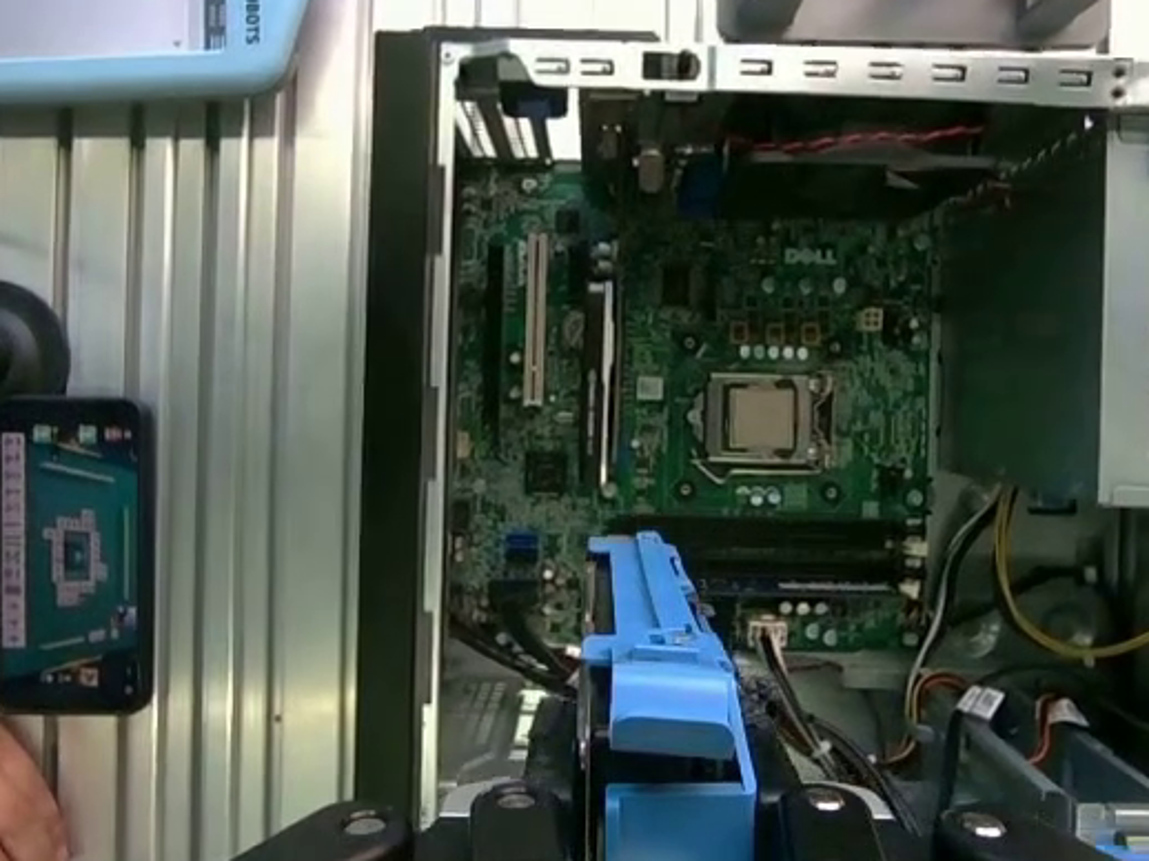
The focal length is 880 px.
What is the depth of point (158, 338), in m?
0.465
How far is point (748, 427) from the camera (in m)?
0.445
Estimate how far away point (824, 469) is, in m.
0.448
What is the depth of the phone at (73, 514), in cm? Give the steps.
Actual size: about 16.4 cm
Endpoints: (73, 398), (73, 713)
Size in the image = 713 - 398 = 315 px
Distance from the camera = focal length * actual size / size in the image = 880 * 16.4 / 315 = 45.8 cm
